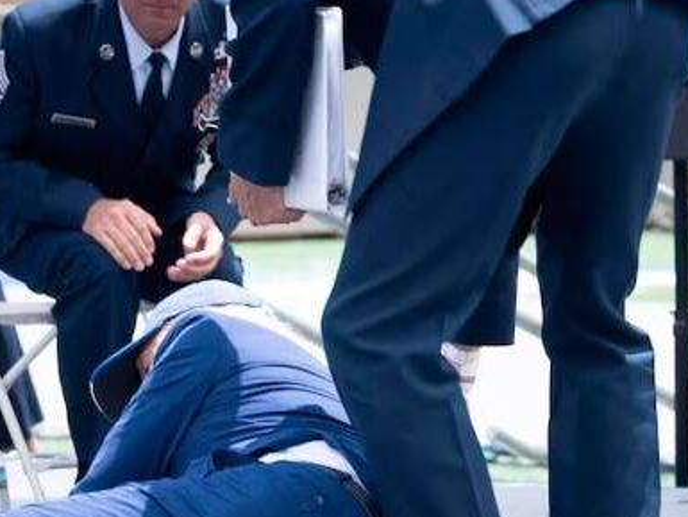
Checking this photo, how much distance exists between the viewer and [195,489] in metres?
9.01

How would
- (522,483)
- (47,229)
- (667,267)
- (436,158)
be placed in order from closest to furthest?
1. (436,158)
2. (47,229)
3. (522,483)
4. (667,267)

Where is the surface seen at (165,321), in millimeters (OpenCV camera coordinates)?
(-289, 101, 9891)

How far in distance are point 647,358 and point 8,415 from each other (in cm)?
527

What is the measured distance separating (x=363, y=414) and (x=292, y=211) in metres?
0.43

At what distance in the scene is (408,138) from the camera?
28.5 feet

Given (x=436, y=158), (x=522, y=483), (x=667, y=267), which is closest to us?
(x=436, y=158)

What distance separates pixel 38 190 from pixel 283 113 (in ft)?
14.7

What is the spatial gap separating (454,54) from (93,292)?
178 inches

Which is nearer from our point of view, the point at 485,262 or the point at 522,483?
the point at 485,262

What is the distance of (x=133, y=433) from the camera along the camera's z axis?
954 centimetres

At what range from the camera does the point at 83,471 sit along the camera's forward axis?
41.4 feet

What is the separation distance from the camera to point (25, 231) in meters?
13.4

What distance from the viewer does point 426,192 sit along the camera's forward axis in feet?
28.6

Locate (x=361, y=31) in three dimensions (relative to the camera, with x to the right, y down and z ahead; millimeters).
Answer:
(27, -340, 9135)

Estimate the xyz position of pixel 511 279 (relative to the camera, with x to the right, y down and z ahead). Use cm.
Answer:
(27, 3, 964)

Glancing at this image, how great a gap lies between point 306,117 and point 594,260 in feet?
1.65

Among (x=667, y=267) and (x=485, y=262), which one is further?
(x=667, y=267)

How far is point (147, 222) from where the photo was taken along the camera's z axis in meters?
13.1

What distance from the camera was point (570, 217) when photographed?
907 centimetres

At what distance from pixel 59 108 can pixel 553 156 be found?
14.8ft

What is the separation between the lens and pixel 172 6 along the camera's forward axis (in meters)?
13.3

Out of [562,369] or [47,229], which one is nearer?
[562,369]
